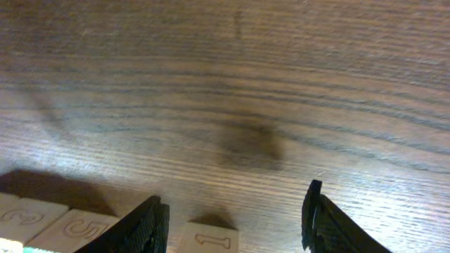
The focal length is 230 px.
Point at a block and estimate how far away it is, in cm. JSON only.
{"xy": [207, 239], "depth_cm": 11.9}
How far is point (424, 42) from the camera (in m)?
0.098
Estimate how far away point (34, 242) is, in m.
0.105
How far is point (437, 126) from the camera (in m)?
0.106
